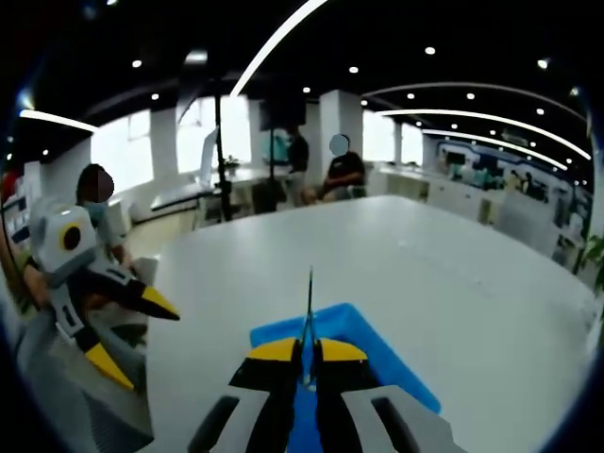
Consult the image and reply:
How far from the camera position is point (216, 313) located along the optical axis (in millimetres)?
281

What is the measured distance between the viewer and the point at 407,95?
3.047 meters

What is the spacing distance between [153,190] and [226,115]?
2100mm

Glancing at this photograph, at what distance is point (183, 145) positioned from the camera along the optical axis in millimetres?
3052

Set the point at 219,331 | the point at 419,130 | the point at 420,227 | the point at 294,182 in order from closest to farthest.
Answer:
the point at 219,331 < the point at 420,227 < the point at 294,182 < the point at 419,130

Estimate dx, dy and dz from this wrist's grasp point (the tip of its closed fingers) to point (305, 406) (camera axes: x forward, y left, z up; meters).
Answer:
(0.028, 0.004, -0.108)

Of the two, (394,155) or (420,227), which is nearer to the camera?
(420,227)

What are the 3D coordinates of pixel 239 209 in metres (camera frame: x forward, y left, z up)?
(2.563, 0.889, 0.431)

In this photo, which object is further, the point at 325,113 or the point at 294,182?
the point at 325,113

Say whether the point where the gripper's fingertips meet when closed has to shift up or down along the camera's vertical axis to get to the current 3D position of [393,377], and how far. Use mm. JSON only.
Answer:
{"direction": "down", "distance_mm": 73}

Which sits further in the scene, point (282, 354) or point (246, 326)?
point (246, 326)

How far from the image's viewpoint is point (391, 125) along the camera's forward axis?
4425 mm

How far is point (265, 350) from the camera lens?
8.4 centimetres

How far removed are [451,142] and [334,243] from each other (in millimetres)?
6214

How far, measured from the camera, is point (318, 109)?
3.819 metres

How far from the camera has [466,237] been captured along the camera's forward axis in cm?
52.4

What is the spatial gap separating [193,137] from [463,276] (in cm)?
429.2

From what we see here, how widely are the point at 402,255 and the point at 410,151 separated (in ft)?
19.509

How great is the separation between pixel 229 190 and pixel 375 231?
0.667m

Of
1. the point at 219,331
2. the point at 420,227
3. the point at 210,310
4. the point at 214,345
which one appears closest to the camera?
the point at 214,345

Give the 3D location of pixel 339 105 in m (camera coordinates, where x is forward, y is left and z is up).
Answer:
(3.048, -0.632, 2.524)

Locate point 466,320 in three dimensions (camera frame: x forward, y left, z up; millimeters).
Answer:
(229, -266, -131)

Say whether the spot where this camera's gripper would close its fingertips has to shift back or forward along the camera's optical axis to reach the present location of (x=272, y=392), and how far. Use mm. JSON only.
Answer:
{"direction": "back", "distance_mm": 73}

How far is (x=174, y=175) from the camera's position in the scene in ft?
10.436

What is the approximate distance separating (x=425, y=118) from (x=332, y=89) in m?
3.065

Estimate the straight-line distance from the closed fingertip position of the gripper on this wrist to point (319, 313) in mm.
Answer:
98

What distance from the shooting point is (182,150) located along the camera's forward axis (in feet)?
10.101
